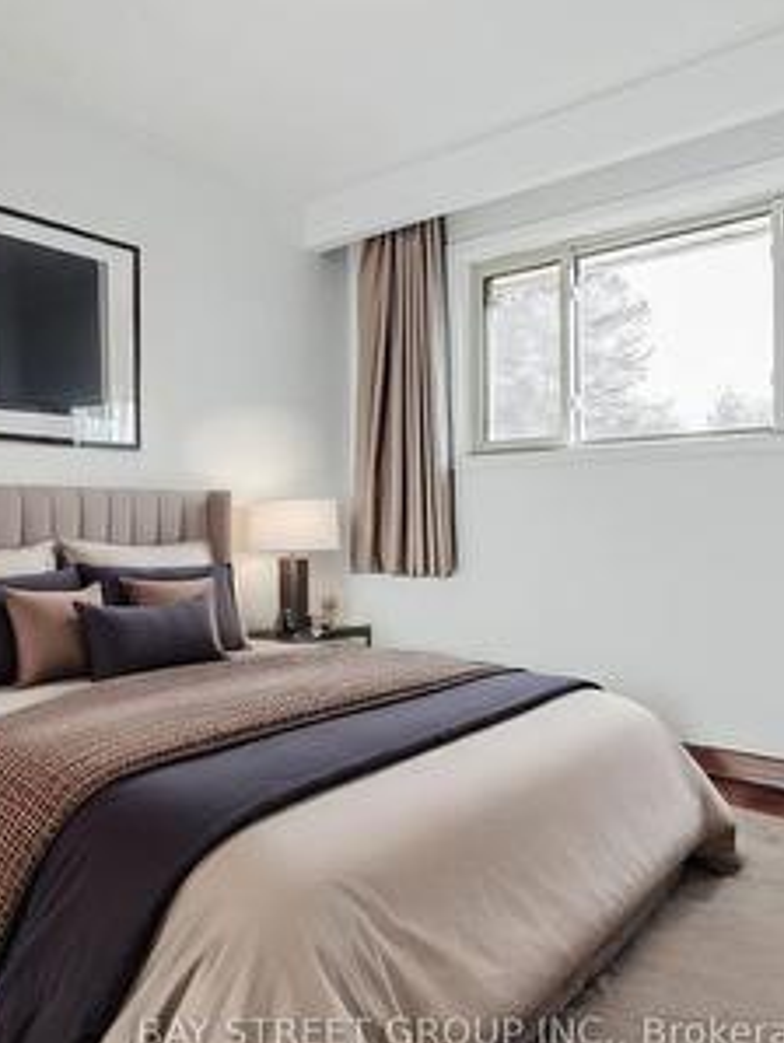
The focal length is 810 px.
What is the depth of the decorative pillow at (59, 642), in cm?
243.9
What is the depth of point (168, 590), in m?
2.80
